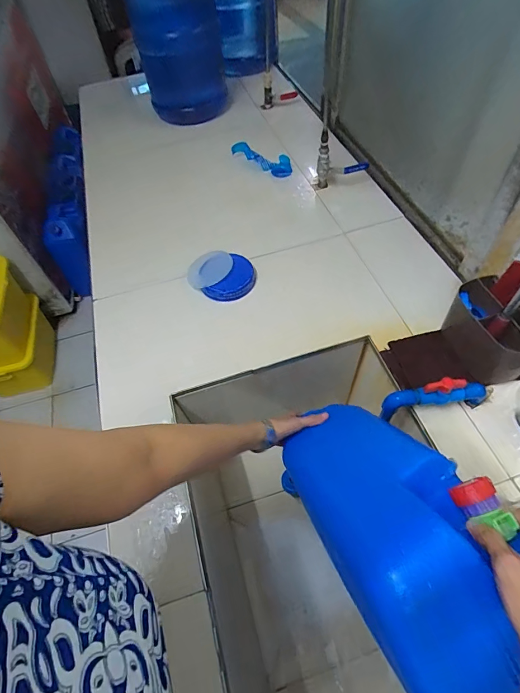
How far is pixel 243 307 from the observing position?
798 mm

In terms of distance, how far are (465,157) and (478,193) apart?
0.084 meters

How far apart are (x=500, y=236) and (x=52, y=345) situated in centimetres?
192.2

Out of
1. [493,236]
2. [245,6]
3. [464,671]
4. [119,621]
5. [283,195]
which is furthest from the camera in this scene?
[245,6]

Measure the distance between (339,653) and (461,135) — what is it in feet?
3.538

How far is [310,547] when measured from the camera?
0.870m

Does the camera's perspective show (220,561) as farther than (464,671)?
Yes

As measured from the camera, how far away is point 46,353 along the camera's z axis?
1.860 meters

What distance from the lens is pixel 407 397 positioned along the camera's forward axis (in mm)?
607

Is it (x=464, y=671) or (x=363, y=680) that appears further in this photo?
(x=363, y=680)

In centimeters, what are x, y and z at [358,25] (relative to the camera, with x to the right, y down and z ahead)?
(27.8, -90.8, 105.1)

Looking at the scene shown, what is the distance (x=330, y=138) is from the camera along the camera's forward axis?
0.912 metres

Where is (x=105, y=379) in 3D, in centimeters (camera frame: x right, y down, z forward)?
(-31.7, 6.8, 76.1)

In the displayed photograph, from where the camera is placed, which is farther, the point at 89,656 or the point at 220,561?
the point at 220,561

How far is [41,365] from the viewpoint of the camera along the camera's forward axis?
1858mm

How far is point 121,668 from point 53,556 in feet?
0.267

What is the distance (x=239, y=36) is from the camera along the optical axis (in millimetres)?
1381

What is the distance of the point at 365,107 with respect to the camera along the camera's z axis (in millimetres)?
1227

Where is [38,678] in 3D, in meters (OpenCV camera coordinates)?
(-0.113, 0.169, 0.189)

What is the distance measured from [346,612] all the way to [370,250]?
80.9cm

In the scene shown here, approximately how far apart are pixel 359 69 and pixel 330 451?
119.5cm

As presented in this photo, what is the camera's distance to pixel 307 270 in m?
0.809

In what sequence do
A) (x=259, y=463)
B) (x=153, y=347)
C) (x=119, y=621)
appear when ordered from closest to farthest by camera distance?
(x=119, y=621)
(x=153, y=347)
(x=259, y=463)
